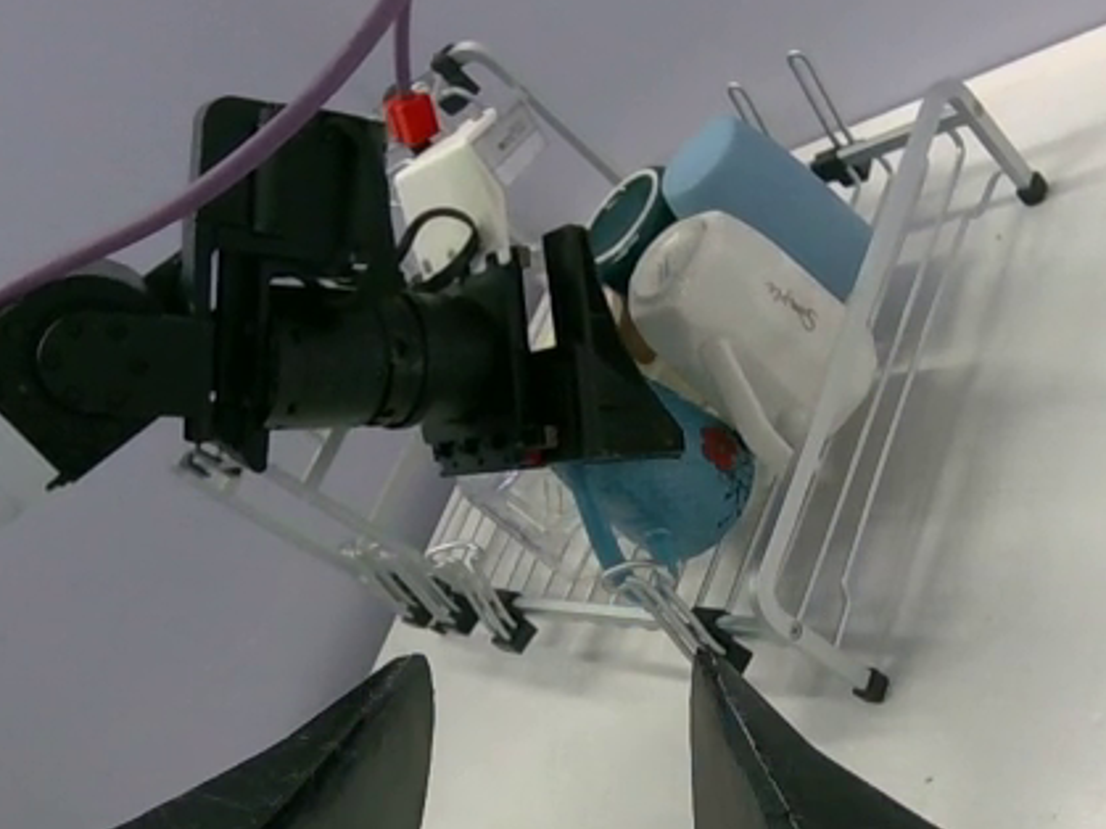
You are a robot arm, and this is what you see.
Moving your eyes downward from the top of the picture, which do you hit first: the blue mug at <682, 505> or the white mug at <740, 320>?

the white mug

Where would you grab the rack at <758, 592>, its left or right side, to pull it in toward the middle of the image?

left

